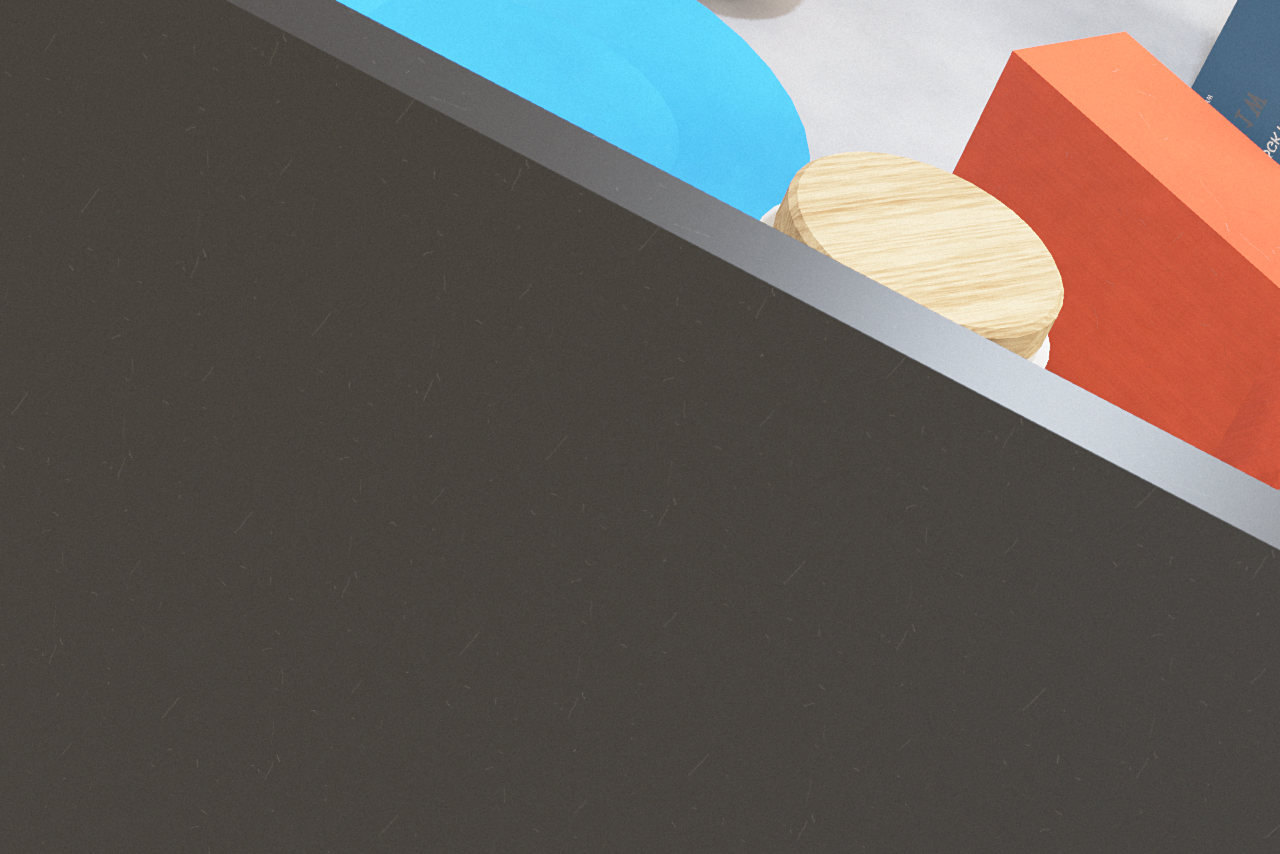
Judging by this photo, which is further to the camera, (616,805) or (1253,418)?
(1253,418)

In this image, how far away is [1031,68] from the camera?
1.32 meters

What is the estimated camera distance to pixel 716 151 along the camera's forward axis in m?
1.38

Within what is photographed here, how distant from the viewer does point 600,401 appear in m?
0.82

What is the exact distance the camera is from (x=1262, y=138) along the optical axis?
1.53 m

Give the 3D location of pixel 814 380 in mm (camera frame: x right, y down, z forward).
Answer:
(35, -9, 804)

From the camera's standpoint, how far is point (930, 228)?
1.13m

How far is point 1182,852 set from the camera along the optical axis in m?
0.83

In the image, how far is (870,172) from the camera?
113.9cm

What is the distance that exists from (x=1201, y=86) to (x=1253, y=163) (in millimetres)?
223

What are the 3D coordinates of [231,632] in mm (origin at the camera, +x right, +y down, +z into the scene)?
(-89, 45, 881)

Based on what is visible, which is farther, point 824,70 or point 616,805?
point 824,70

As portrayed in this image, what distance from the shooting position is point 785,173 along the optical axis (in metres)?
1.37

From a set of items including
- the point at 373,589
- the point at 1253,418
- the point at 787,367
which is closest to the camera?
the point at 787,367

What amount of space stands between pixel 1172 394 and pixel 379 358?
20.57 inches

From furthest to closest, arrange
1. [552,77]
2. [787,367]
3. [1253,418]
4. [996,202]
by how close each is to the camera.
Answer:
[552,77], [1253,418], [996,202], [787,367]

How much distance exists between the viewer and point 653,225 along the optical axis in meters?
0.80

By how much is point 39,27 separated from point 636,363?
0.457 ft

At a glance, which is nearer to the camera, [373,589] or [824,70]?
[373,589]

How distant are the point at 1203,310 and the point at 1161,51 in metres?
0.30

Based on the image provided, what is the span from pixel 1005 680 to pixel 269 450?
0.16 metres

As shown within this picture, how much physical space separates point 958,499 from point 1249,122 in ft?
2.49

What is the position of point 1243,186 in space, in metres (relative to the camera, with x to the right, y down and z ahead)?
(0.195, -0.078, 1.313)
